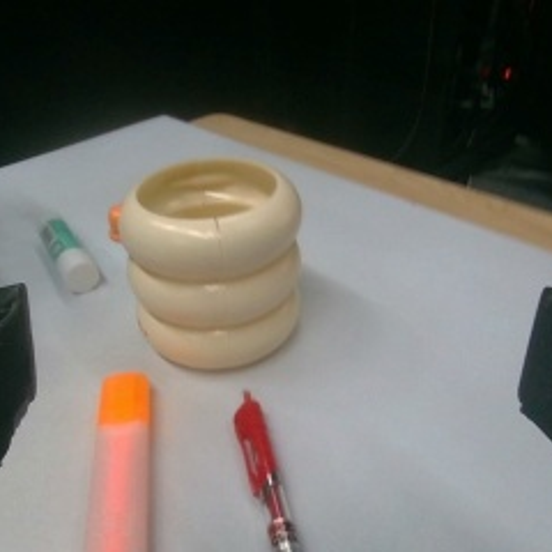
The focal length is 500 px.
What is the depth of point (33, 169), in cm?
57.3
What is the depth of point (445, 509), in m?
0.218
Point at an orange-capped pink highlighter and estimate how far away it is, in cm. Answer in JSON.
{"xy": [123, 449], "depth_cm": 23.8}
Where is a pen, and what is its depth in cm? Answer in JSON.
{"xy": [251, 422], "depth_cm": 25.1}
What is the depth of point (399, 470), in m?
0.235
